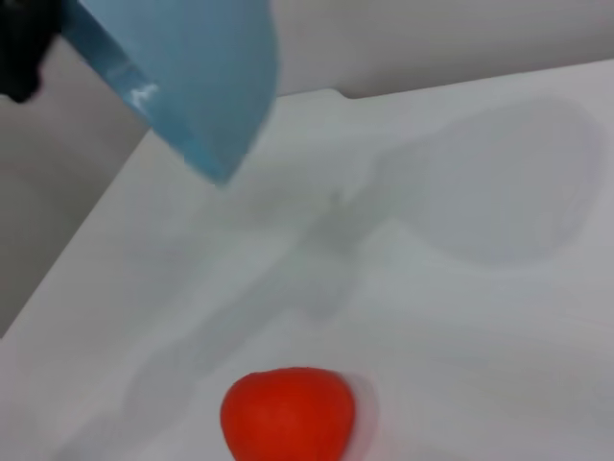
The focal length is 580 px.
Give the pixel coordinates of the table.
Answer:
[499, 191]

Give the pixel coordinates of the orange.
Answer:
(286, 414)

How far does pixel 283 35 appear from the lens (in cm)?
59.9

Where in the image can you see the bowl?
(192,78)

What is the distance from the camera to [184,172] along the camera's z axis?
0.726 m
